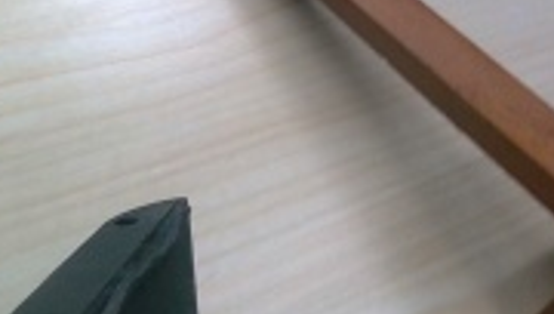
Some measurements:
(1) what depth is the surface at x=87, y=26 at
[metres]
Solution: 0.20 metres
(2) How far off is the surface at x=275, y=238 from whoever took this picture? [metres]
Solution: 0.17 metres
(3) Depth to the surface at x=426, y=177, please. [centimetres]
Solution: 18 centimetres
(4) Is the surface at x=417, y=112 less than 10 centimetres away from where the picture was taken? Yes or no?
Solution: No
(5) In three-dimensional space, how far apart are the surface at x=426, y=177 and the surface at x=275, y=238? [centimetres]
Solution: 5 centimetres
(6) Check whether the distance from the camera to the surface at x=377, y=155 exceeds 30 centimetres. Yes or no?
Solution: No
